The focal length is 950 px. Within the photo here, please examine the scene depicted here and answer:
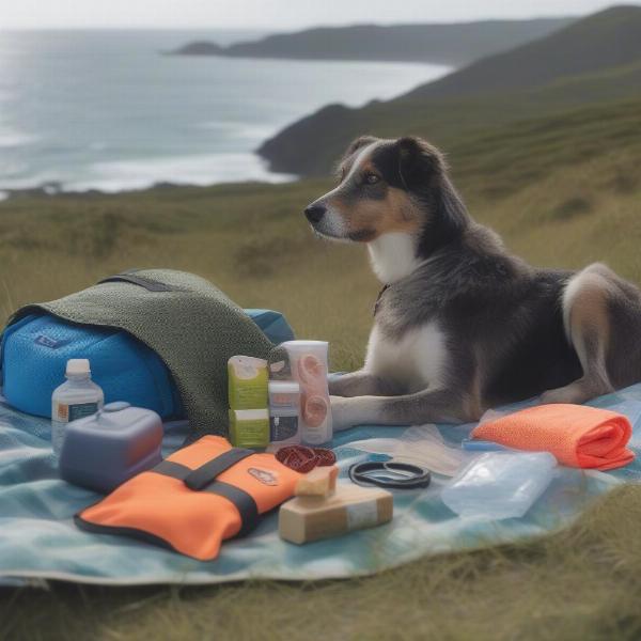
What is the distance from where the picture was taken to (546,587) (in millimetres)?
2797

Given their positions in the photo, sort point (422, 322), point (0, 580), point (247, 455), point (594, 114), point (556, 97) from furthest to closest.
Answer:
point (556, 97) > point (594, 114) > point (422, 322) > point (247, 455) > point (0, 580)

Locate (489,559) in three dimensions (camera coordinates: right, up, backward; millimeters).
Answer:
(533, -751, -2982)

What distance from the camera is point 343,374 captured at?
509 centimetres

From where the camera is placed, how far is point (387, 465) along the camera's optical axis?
12.2 ft

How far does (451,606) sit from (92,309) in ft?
8.03

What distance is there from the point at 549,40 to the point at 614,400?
18.0 meters

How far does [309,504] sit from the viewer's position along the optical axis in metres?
3.13

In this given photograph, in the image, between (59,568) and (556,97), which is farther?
(556,97)

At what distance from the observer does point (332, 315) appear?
7250 mm

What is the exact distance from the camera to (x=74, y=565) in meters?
2.84

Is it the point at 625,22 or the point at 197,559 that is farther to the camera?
the point at 625,22

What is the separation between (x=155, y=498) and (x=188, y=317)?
145 cm

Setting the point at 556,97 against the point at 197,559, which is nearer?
the point at 197,559

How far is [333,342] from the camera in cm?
632

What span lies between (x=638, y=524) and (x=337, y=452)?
4.31 feet

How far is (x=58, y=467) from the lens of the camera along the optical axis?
3693mm

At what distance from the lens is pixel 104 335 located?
4324mm

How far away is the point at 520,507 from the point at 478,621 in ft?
2.34

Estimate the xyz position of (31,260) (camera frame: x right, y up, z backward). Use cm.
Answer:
(-280, 59, -919)

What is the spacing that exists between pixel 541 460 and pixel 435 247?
1347mm

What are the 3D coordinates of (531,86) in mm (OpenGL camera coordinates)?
(4153, 4616, -18656)

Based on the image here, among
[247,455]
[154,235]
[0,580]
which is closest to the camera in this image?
[0,580]
